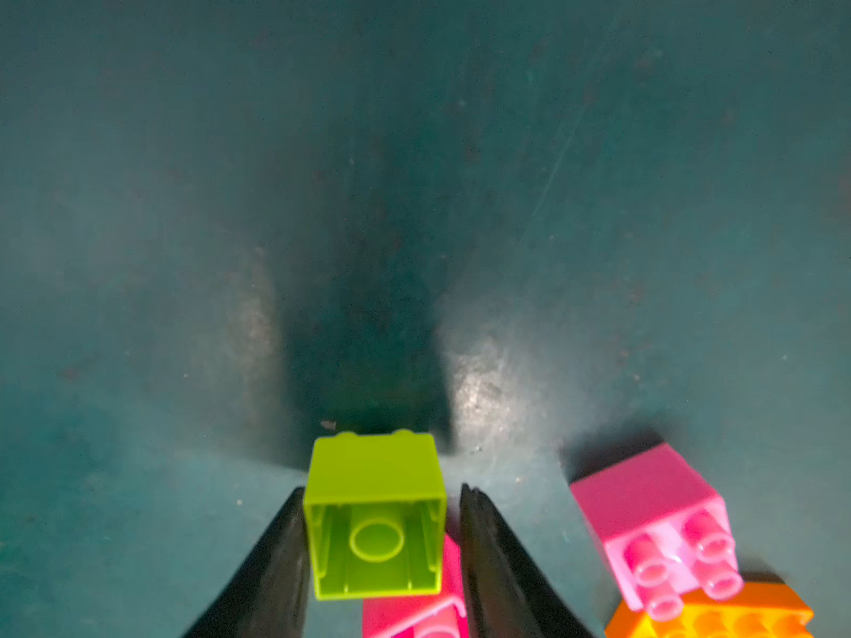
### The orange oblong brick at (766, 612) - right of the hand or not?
Yes.

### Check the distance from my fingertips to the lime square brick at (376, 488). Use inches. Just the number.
1.0

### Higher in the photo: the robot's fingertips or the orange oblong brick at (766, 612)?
The robot's fingertips.

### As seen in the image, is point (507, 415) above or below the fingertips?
Above.

